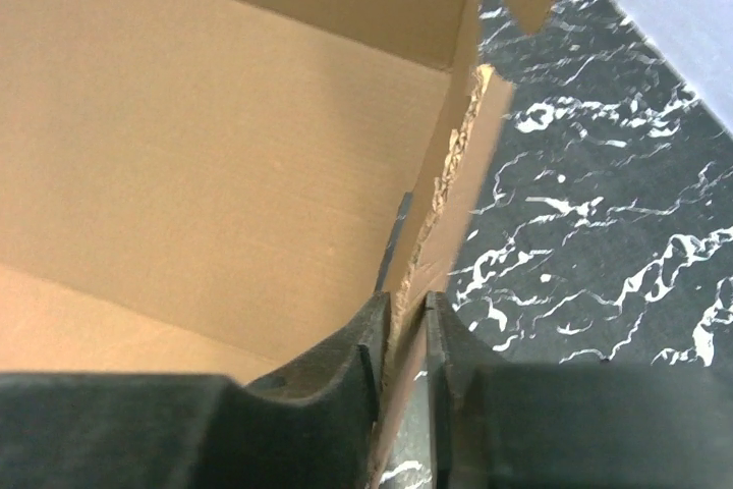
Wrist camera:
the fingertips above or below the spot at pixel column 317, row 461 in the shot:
Above.
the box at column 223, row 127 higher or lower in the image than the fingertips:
Higher.
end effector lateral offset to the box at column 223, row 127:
Left: 9.4cm.
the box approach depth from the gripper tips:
10.8cm.
